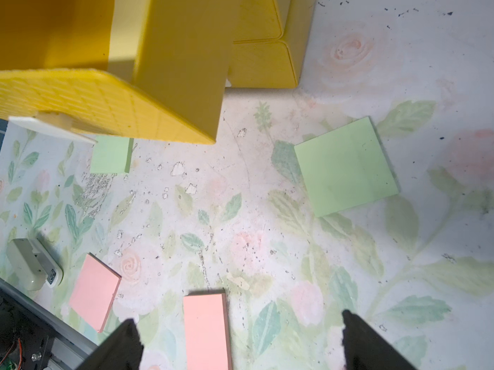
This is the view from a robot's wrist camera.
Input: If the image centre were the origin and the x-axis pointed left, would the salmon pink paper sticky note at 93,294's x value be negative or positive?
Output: positive
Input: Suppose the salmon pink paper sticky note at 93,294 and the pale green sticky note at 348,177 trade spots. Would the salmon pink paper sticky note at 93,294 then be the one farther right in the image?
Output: yes
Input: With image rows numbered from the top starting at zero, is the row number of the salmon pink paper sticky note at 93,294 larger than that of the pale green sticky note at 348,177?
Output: yes
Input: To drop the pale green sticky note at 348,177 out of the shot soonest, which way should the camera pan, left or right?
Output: left
